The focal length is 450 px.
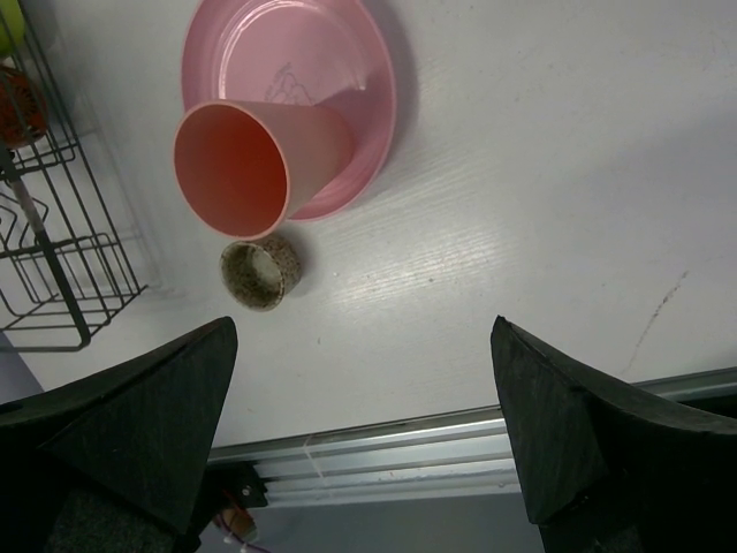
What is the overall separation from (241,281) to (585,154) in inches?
12.96

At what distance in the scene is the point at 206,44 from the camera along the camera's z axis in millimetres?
380

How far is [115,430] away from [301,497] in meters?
0.57

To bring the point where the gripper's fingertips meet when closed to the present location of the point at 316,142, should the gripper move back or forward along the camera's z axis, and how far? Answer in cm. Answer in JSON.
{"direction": "forward", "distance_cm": 15.3}

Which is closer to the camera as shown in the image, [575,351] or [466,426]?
[575,351]

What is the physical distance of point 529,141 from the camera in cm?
33.2

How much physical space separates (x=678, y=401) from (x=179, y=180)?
411mm

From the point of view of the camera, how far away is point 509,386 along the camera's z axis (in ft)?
0.42

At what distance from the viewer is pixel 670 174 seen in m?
0.31

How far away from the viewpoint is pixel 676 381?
359mm

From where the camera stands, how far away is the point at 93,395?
0.08 meters

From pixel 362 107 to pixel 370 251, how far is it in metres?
0.12

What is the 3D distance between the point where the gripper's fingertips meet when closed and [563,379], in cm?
7.2

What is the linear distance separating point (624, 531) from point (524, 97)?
31.0 centimetres

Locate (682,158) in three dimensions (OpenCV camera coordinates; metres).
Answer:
(0.207, -0.078, 0.302)

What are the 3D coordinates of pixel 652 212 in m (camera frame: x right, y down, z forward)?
(0.197, -0.044, 0.321)

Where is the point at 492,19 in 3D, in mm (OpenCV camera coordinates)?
(80, -177, 312)

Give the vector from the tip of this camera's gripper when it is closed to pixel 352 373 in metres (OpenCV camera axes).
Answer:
(-0.020, 0.087, 0.329)

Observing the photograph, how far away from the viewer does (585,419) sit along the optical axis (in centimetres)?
8.1

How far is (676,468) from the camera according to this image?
56 mm

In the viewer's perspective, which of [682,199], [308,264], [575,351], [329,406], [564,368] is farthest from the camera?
[329,406]

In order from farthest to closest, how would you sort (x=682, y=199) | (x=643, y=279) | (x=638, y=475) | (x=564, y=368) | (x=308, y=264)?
(x=308, y=264)
(x=643, y=279)
(x=682, y=199)
(x=564, y=368)
(x=638, y=475)

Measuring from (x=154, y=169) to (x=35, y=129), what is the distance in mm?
129

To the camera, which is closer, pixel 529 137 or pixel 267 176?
pixel 529 137

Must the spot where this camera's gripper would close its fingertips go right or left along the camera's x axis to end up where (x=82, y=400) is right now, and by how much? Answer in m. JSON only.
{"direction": "left", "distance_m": 0.047}

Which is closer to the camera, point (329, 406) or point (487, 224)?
point (487, 224)

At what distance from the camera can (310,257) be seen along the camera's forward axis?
0.44m
